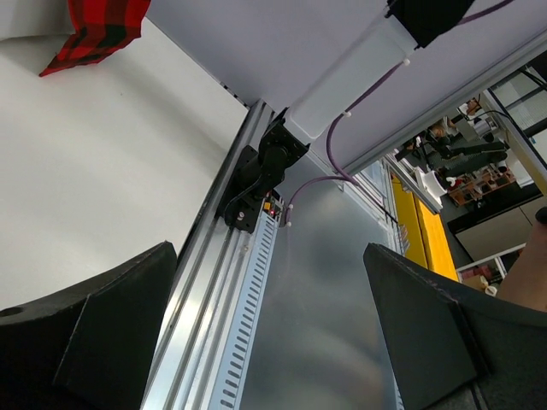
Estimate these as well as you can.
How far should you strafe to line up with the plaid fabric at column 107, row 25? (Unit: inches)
left 8.2
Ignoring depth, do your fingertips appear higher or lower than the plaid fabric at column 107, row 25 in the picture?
lower
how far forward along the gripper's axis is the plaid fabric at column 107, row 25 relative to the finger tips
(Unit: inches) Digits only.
13.9
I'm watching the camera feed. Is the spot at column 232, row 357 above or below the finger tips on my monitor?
below
